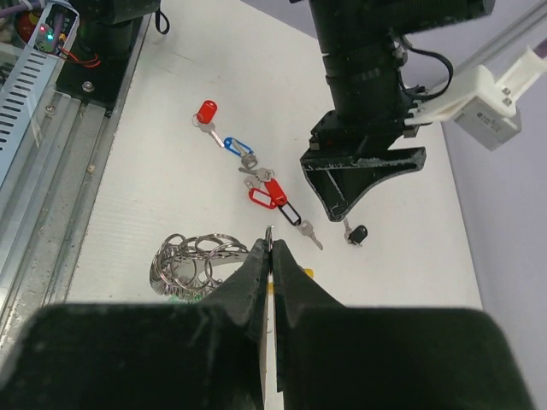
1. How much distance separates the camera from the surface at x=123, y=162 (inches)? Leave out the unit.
16.6
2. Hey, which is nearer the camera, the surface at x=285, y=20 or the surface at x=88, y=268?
surface at x=88, y=268
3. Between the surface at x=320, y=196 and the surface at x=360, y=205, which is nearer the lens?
surface at x=320, y=196
